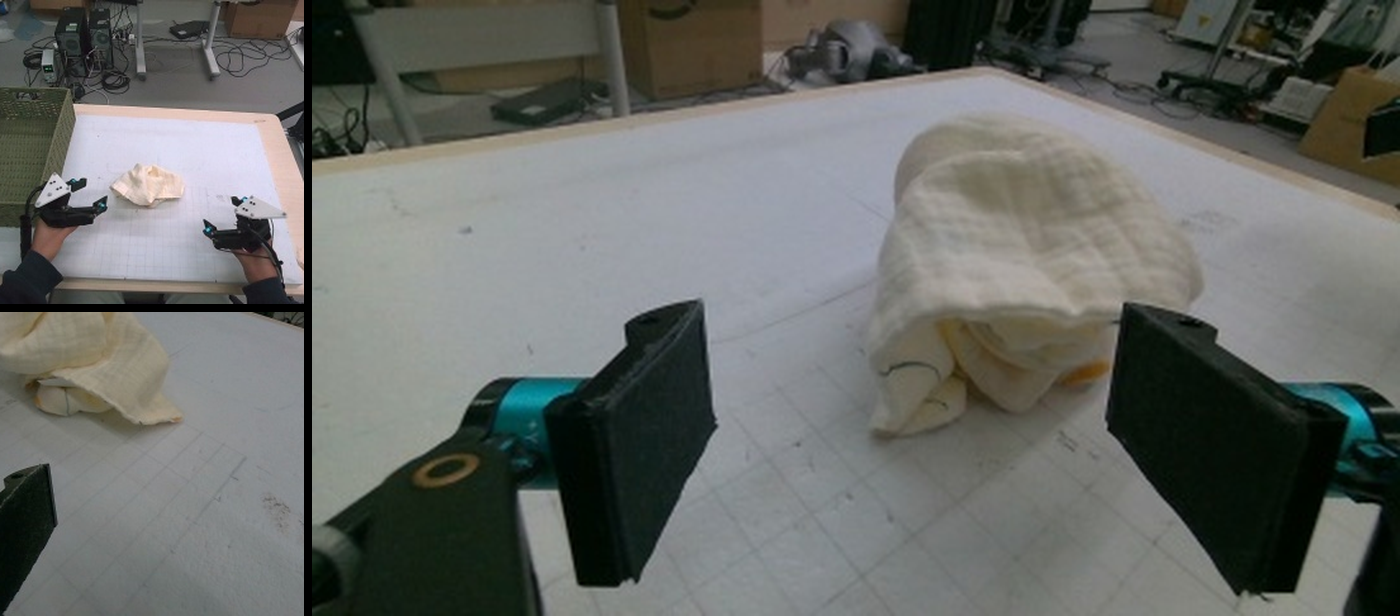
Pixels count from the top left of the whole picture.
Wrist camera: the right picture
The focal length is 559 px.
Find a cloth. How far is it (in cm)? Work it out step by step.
Pixel: (1028, 232)
Edges: (878, 287), (1175, 227)
Span in the image = √((1175 − 878)² + (287 − 227)²) = 303 px
True span ≈ 8.9 cm
Depth = focal length × true span / span in the image = 559 × 8.9 / 303 = 16.4 cm
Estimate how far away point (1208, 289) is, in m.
0.29
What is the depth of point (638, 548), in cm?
7.2
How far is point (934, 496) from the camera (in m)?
0.18
